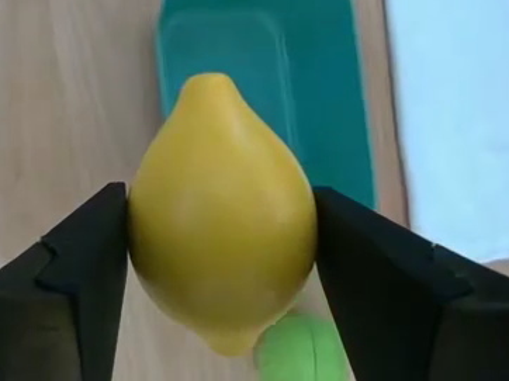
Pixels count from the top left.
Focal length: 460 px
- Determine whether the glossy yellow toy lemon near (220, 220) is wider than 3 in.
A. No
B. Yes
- A. No
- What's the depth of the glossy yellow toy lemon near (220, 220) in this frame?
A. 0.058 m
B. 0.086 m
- B. 0.086 m
